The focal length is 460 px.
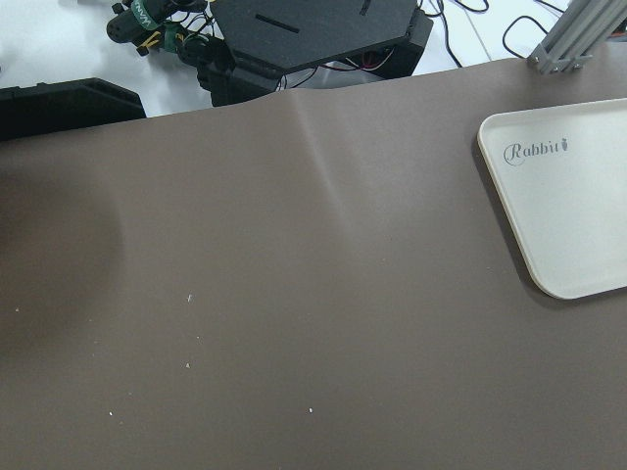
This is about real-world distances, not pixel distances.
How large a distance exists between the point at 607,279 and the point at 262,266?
1.180ft

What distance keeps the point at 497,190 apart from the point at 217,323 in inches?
12.81

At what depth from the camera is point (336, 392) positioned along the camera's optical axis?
40.3cm

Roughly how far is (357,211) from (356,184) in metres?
0.032

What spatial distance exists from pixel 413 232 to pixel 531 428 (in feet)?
0.689

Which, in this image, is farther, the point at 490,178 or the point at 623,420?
the point at 490,178

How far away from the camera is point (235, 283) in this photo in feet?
1.401

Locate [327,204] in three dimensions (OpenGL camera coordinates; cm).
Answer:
(1.4, 3.5, -46.8)

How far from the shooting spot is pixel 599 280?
0.474m

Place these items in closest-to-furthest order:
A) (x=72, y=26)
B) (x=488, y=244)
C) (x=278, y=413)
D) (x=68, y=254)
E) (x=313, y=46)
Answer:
(x=278, y=413), (x=68, y=254), (x=488, y=244), (x=313, y=46), (x=72, y=26)

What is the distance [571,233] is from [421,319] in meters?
0.200

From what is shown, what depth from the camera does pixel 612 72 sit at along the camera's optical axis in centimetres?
58.8

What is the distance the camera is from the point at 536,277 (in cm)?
45.7

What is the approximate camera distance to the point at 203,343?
0.404 meters

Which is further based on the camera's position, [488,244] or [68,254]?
[488,244]

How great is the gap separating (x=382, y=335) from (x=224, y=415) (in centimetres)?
15.7

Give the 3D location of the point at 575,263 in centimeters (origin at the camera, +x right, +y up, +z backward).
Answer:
(27.5, -2.8, -47.8)

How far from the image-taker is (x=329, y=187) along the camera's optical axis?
0.475m

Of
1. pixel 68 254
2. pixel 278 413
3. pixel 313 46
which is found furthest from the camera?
pixel 313 46

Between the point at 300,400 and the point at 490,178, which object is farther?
the point at 490,178

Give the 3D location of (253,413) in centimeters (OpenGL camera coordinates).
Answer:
(-5.2, -15.0, -38.8)

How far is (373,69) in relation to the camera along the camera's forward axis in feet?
2.102

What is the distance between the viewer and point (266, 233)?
44.9cm
